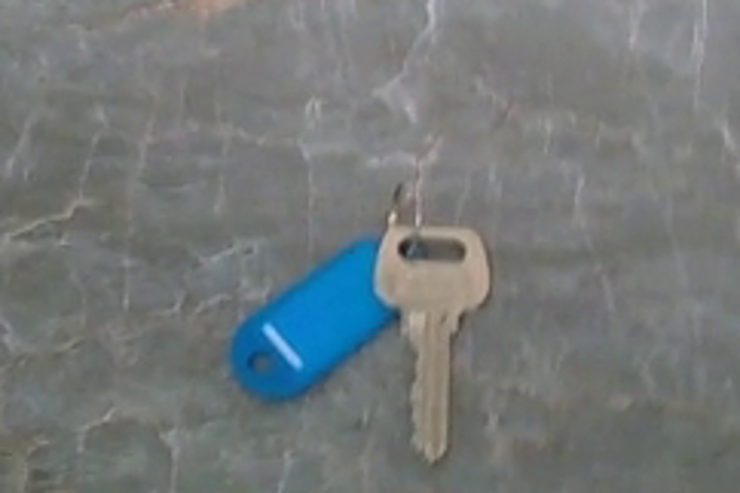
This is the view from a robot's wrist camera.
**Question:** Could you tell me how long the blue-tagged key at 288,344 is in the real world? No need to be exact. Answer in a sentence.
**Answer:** Physically, the blue-tagged key at 288,344 is about 4 cm in length.

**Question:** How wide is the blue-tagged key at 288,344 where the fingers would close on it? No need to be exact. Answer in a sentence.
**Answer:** In reality, the blue-tagged key at 288,344 is 2 cm wide.

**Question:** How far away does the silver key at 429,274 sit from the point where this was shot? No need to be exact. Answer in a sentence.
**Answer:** The z-distance from the camera to the silver key at 429,274 is 26 cm.

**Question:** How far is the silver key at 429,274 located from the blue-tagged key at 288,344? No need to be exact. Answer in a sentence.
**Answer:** The vector from the silver key at 429,274 to the blue-tagged key at 288,344 has a length of 3 cm.

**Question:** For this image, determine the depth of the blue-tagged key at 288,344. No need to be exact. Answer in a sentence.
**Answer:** Along the camera's viewing axis, the blue-tagged key at 288,344 is 26 cm out.

